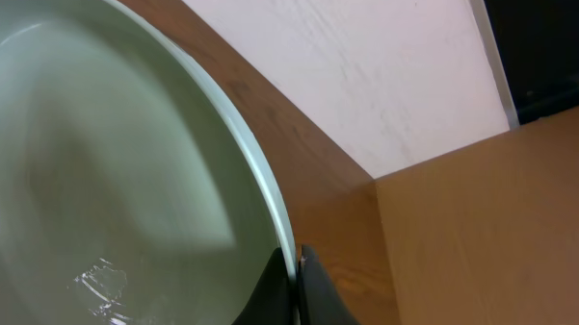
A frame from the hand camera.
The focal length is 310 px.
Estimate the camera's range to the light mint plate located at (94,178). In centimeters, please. approximately 13cm
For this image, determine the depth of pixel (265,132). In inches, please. approximately 21in
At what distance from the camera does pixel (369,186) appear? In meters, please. approximately 0.78m
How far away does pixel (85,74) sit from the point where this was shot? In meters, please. approximately 0.11m
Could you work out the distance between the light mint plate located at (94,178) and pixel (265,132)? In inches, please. approximately 16in
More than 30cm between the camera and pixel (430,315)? yep
